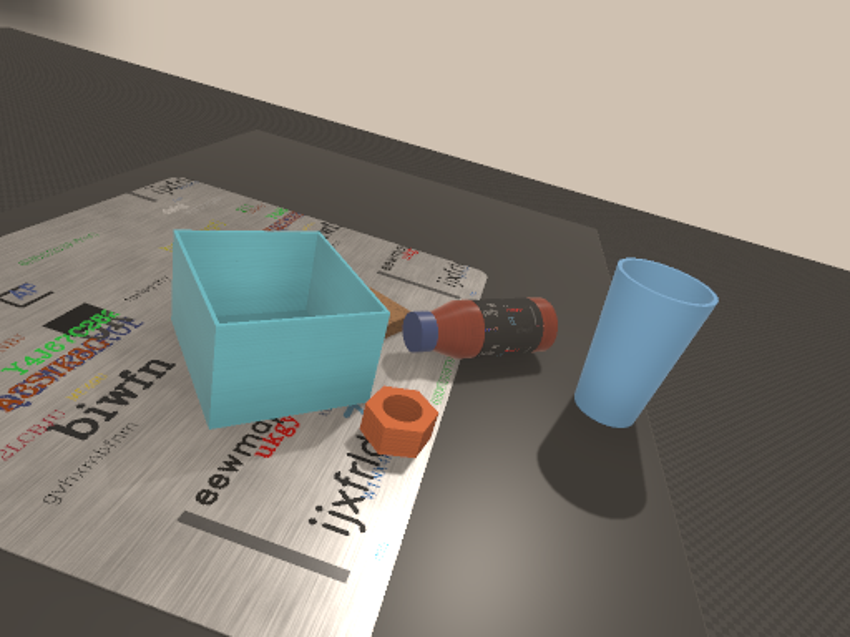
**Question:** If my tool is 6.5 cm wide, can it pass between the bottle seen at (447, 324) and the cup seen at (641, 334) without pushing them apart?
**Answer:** nope

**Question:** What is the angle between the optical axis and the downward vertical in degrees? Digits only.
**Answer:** 62

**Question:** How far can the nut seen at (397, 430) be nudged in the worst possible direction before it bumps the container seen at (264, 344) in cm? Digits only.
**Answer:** 1.0

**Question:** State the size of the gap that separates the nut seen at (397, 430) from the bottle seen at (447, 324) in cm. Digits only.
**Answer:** 5.2

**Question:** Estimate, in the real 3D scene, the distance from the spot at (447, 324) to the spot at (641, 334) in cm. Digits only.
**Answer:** 13.0

